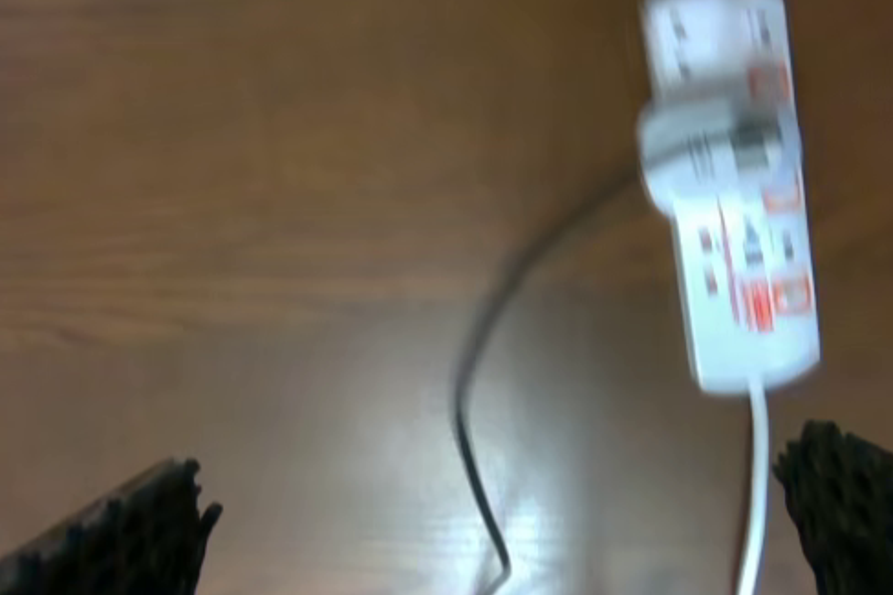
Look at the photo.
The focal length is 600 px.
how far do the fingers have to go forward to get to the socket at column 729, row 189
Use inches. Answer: Around 7.5 in forward.
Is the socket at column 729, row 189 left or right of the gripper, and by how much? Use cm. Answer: I'd say 11.7 cm right.
